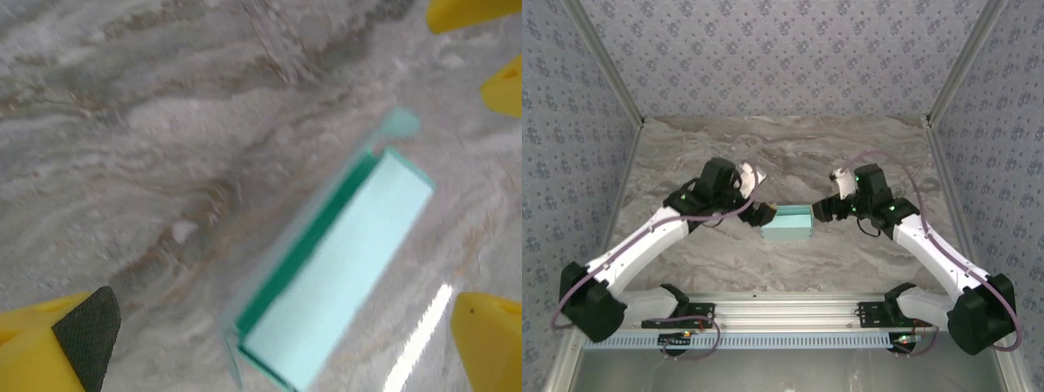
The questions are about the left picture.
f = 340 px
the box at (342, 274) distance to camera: 18.9 cm
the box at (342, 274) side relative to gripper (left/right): right
